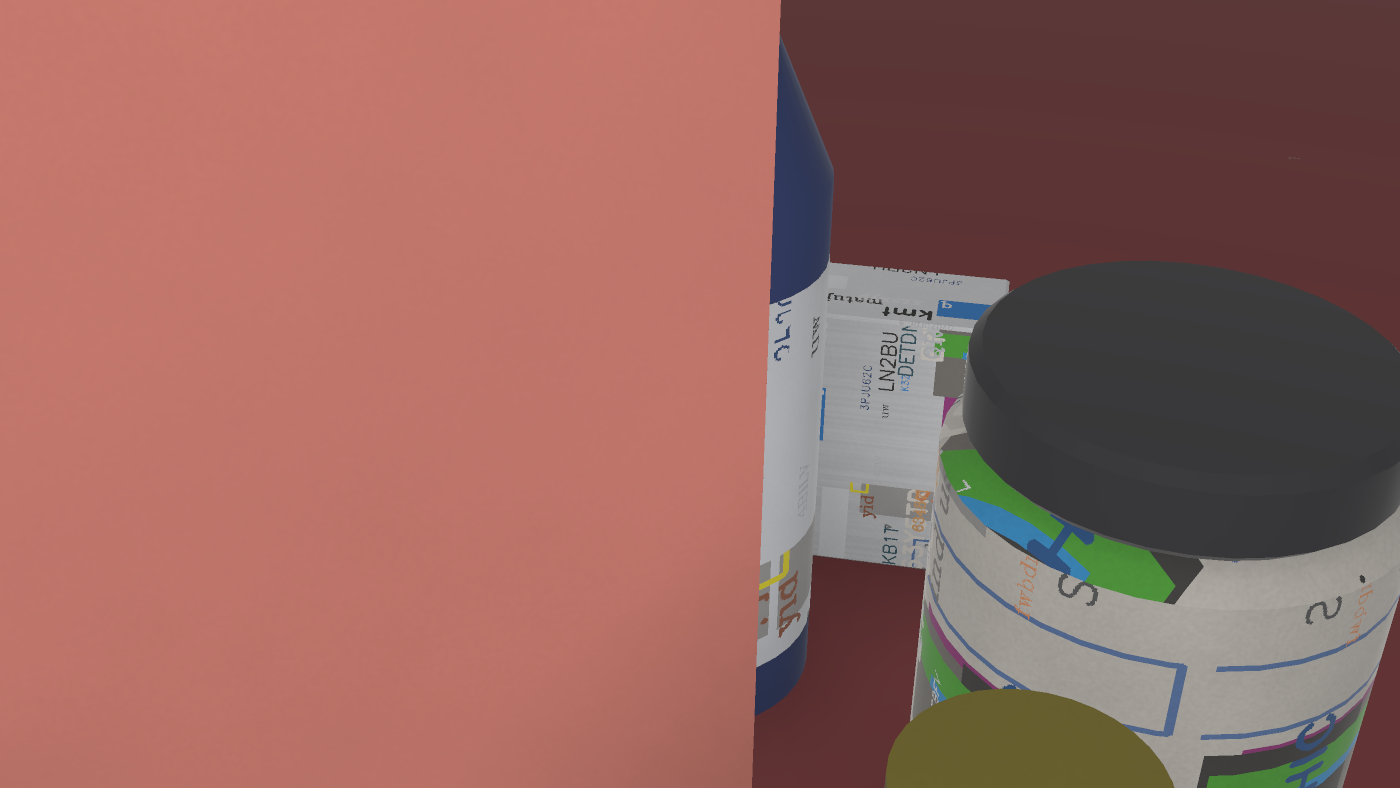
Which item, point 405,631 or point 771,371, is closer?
point 405,631

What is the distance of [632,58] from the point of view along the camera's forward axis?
16.6 centimetres

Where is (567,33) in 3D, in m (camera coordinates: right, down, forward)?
(-0.013, -0.036, 0.162)

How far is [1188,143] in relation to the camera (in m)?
0.67

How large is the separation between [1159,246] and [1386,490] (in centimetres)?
36.4

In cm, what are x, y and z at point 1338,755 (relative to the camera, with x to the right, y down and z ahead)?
(10.3, 5.8, 26.3)

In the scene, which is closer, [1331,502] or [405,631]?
[405,631]

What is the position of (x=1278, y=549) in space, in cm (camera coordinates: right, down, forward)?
(8.3, 2.2, 23.3)

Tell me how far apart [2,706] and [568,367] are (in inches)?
2.81

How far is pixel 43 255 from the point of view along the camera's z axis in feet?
0.51

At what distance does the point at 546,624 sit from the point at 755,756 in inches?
7.01

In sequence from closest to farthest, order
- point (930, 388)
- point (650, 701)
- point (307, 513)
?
point (307, 513) < point (650, 701) < point (930, 388)

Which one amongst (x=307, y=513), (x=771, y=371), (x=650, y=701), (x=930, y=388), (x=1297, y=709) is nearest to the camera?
(x=307, y=513)

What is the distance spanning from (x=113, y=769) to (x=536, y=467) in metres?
0.06

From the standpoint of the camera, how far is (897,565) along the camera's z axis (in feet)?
1.40

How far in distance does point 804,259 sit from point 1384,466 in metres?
0.12

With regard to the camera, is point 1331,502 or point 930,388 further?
point 930,388

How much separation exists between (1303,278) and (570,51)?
1.515 ft

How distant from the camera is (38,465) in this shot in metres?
0.16

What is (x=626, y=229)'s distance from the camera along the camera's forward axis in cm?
17.6

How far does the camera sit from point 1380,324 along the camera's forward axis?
0.54 m

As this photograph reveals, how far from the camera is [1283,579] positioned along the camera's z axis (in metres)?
0.24

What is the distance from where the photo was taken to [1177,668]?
0.790 feet
